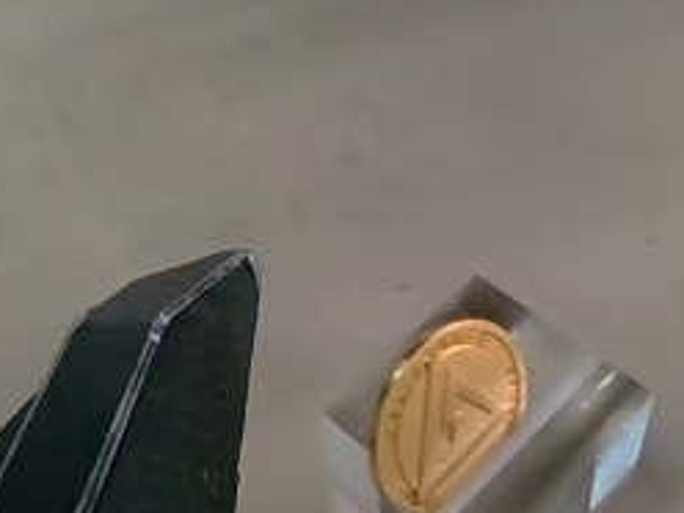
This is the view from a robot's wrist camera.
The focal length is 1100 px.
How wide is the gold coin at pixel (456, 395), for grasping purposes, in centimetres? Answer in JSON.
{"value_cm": 1.3}
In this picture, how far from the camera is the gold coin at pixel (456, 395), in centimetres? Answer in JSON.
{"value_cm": 11.7}
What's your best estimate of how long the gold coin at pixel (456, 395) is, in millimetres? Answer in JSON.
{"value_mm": 21}
